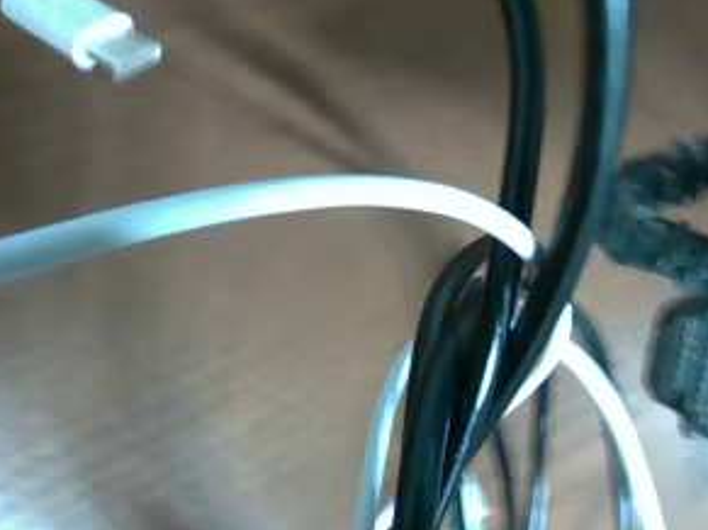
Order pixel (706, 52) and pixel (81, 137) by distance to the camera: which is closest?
pixel (81, 137)
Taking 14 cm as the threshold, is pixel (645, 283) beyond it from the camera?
yes
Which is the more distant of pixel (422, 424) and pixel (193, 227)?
pixel (193, 227)
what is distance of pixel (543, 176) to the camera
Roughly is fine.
26 cm
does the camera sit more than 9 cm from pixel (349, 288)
yes
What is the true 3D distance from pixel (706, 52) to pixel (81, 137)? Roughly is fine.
25 cm
